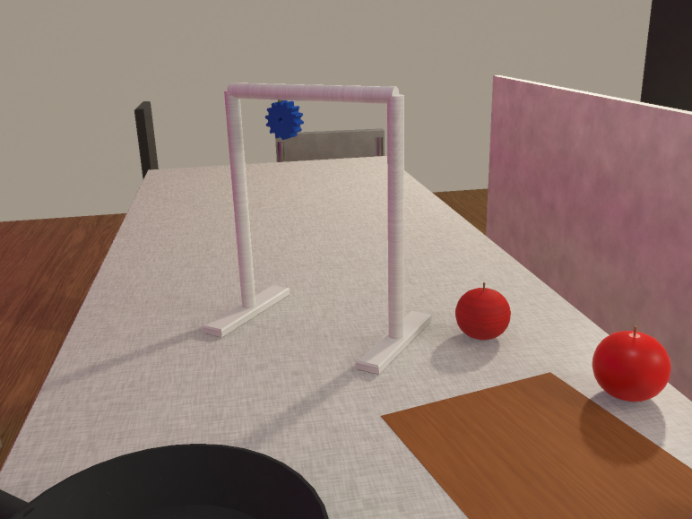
how far away is the point at <660, 366> from the camera in this shot
[A] 67.3 centimeters
[B] 16.1 centimeters
[C] 32.9 centimeters
Answer:
[A]
please estimate depth for the point at <100, 480>
[A] 102.5 centimeters
[B] 55.2 centimeters
Answer:
[B]
Is it the gear located at <284, 119> or the point at <179, 207> that's closer to the camera?
[A] the point at <179, 207>
[B] the gear located at <284, 119>
Answer:
[B]
distance from camera to the point at <116, 470>?
[A] 56.0 centimeters
[B] 28.5 centimeters
Answer:
[A]
Say how far the gear located at <284, 119> is from the point at <660, 366>.
[A] 49.6 centimeters
[B] 25.1 centimeters
Answer:
[A]
what is distance of the point at <227, 517> to the camera
[A] 108.0 centimeters
[B] 55.2 centimeters
[C] 14.4 centimeters
[D] 28.2 centimeters
Answer:
[B]
